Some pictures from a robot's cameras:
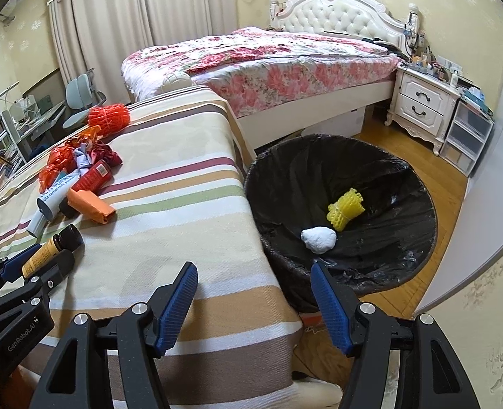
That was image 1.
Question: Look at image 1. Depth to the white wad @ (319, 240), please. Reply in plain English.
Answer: Looks like 32.7 centimeters.

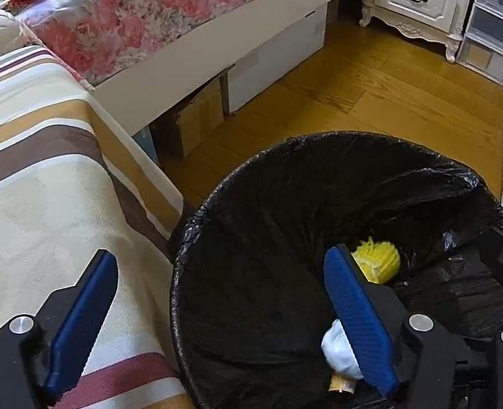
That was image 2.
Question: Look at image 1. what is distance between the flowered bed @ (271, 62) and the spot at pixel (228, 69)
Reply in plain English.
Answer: That's roughly 18.0 centimeters.

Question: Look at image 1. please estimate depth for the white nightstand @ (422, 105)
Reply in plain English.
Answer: Estimated at 109.0 centimeters.

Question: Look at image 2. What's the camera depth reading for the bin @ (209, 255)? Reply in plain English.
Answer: About 23.1 centimeters.

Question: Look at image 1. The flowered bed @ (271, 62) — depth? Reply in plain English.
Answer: That's 67.4 centimeters.

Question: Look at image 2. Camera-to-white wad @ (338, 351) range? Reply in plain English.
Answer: The depth is 25.5 centimeters.

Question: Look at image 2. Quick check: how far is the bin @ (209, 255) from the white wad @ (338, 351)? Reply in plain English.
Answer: Around 13.3 centimeters.

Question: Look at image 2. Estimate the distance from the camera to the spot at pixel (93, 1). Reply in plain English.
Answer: Approximately 45.3 centimeters.

